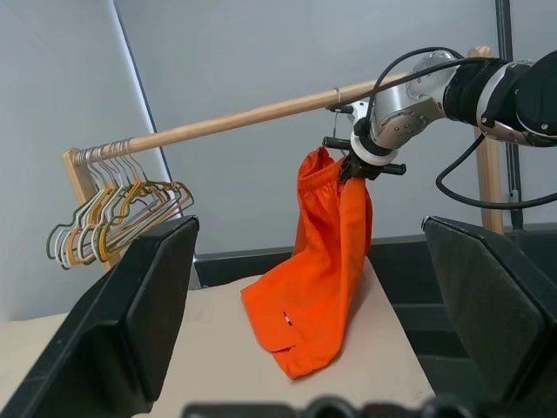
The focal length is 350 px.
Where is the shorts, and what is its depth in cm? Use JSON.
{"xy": [321, 260], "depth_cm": 56.4}
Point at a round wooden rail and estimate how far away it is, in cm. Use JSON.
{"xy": [243, 117], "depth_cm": 56.7}
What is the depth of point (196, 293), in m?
0.66
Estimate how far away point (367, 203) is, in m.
0.51
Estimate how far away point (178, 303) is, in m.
0.09
